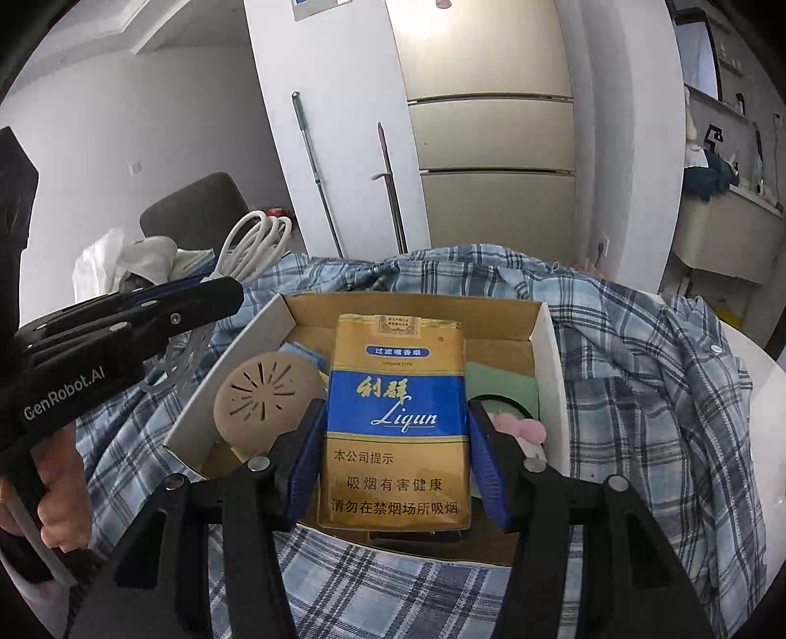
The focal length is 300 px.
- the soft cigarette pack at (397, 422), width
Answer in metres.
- approximately 0.051 m
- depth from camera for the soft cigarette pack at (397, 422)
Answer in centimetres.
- approximately 10.5 cm
